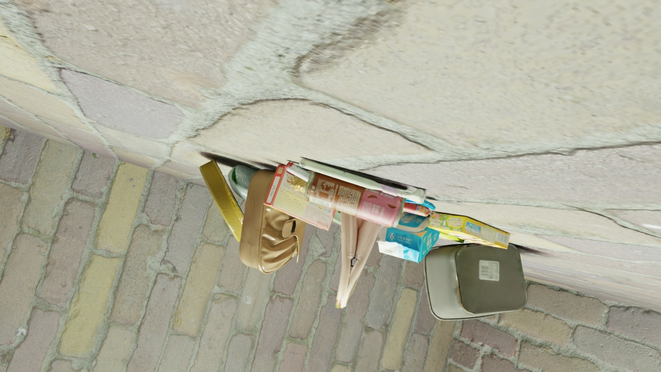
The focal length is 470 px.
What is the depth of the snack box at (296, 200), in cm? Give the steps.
Edge pixels: (271, 183), (335, 211)
Real span parallel to the image plane ≈ 13.0 cm
Span in the image = √((335 − 271)² + (211 − 183)²) = 70 px
Distance = focal length × real span / span in the image = 470 × 13.0 / 70 = 87.3 cm
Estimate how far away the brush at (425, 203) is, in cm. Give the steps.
Edge pixels: (287, 170), (434, 209)
Real span parallel to the image plane ≈ 25.3 cm
Span in the image = √((434 − 287)² + (209 − 170)²) = 152 px
Distance = focal length × real span / span in the image = 470 × 25.3 / 152 = 78.2 cm
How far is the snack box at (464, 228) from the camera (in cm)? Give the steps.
Edge pixels: (428, 222), (510, 236)
Real span parallel to the image plane ≈ 15.7 cm
Span in the image = √((510 − 428)² + (236 − 222)²) = 83 px
Distance = focal length × real span / span in the image = 470 × 15.7 / 83 = 88.9 cm
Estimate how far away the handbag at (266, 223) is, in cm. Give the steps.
Edge pixels: (274, 172), (260, 271)
Real span parallel to the image plane ≈ 20.2 cm
Span in the image = √((274 − 260)² + (271 − 172)²) = 100 px
Distance = focal length × real span / span in the image = 470 × 20.2 / 100 = 94.9 cm
